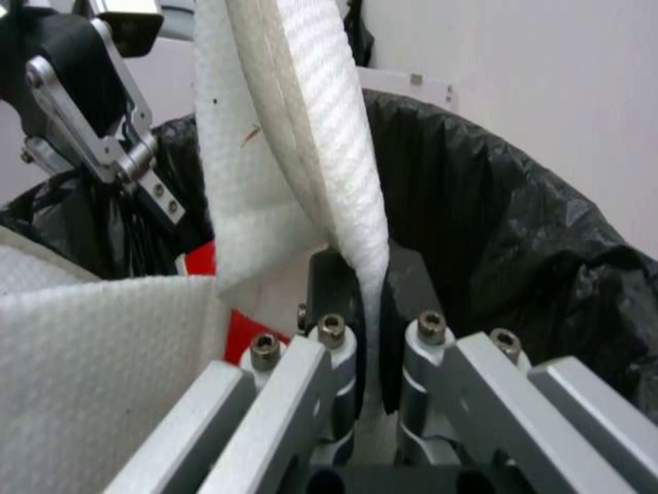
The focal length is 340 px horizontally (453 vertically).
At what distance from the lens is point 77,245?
0.595 ft

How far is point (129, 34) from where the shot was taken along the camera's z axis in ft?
0.72

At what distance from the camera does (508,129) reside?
0.96 metres

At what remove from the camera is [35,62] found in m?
0.15

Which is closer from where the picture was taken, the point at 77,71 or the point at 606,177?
the point at 77,71

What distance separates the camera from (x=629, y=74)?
749 millimetres

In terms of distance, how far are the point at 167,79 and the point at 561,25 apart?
92.8 cm

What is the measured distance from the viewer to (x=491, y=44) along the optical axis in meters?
0.98

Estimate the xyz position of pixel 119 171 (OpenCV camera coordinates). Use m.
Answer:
(-0.117, -0.032, 0.186)

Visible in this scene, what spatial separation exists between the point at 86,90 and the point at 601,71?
3.322ft

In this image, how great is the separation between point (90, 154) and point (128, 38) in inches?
3.20

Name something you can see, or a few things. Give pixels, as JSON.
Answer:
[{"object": "white slipper", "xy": [308, 103]}]

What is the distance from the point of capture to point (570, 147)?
84.6cm

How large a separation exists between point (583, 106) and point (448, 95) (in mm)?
367

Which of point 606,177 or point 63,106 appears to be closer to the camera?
point 63,106

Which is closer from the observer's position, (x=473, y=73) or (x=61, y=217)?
(x=61, y=217)

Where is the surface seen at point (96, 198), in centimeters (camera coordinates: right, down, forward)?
(-13.4, -2.1, 19.2)

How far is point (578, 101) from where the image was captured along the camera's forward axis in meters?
0.82
